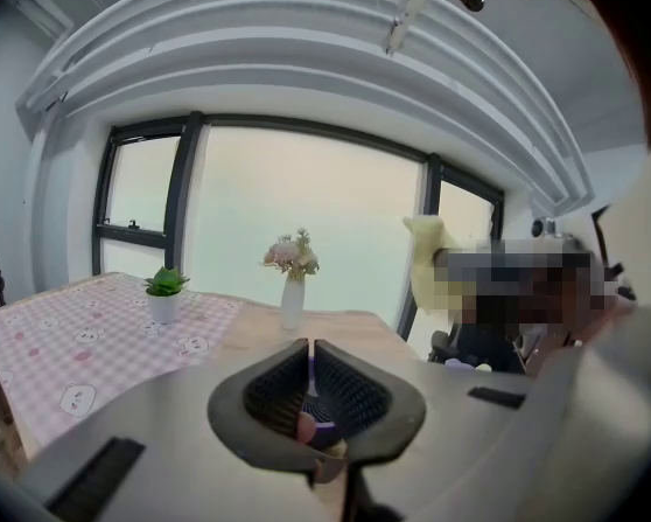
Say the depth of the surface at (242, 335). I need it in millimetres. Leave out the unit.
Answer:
467
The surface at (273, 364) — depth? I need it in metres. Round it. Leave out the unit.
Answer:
0.07
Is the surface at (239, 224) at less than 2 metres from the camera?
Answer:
yep
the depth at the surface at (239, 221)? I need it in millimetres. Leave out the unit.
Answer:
1030
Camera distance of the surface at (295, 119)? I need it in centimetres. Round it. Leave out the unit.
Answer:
92
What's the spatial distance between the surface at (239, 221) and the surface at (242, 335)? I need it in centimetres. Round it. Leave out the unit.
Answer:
80
